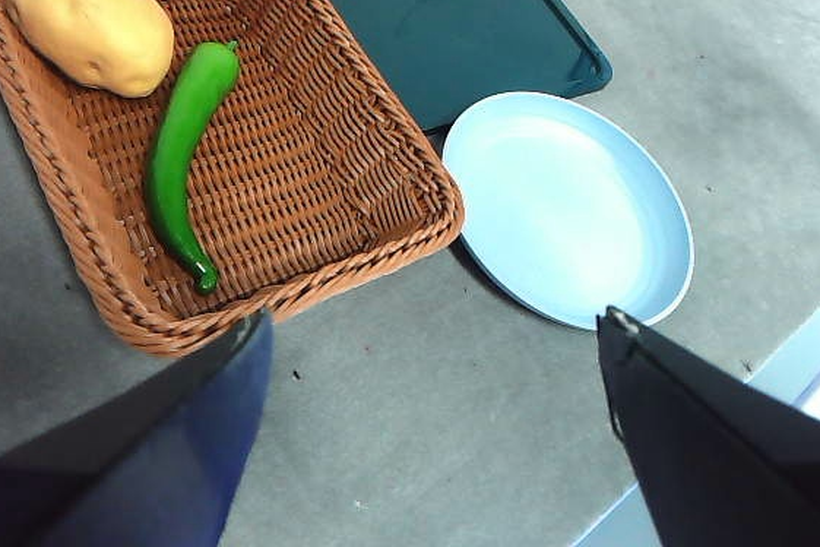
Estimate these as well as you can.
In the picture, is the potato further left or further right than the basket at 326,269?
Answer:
Left.
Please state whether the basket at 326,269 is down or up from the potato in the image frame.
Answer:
Down.
